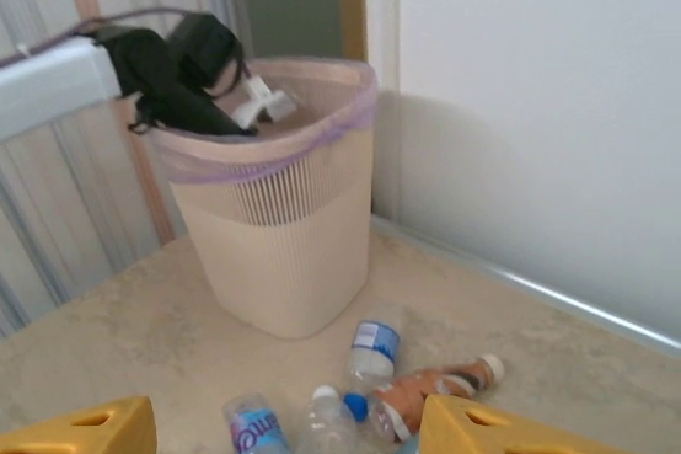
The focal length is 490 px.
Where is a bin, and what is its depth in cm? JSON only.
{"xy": [288, 246], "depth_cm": 55.7}
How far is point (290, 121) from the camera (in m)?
0.719
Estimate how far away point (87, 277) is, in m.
0.886
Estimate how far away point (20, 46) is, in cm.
68.3
